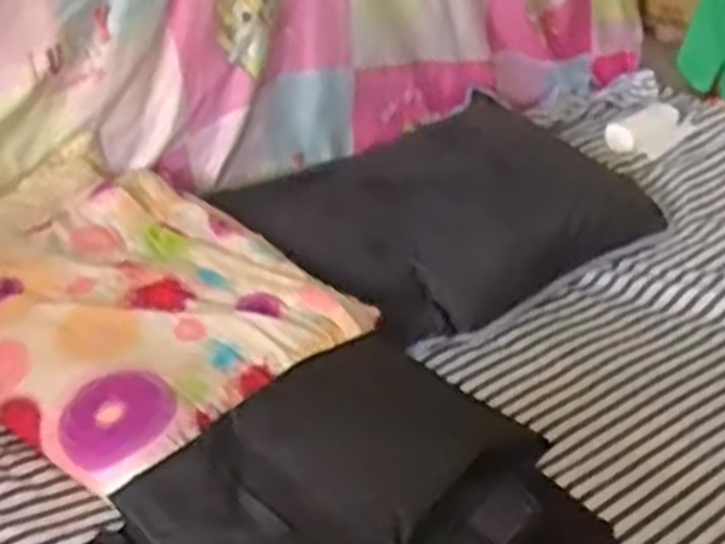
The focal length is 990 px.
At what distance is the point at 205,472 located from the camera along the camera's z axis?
2.170ft

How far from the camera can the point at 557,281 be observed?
1.322 m

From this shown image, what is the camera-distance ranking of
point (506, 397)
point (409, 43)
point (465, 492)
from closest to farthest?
point (465, 492) → point (506, 397) → point (409, 43)

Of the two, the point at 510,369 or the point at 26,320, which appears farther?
the point at 510,369

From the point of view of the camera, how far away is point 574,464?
105.8 cm

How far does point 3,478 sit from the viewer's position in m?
0.951

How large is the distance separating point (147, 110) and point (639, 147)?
0.794m

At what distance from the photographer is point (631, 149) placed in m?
1.597

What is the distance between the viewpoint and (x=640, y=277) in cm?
133.8

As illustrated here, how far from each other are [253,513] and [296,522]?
0.029m

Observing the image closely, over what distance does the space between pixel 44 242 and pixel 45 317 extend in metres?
0.186

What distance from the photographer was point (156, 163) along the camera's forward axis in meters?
1.306

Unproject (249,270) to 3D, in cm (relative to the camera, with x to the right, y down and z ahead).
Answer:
(-12.9, -0.2, 112.3)

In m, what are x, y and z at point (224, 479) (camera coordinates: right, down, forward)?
(-0.092, 0.138, 0.656)

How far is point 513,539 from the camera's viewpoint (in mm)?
624

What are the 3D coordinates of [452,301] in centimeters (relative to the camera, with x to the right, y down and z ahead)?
(11.8, 3.9, 130.0)

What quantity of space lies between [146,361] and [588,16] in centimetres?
111.7

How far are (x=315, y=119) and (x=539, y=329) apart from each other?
0.463 m

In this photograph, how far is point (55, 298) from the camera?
105.4cm

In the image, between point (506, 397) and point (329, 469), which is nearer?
point (329, 469)

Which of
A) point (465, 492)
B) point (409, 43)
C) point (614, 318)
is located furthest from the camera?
point (409, 43)

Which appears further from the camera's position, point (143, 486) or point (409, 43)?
point (409, 43)

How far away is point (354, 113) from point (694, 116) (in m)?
0.607
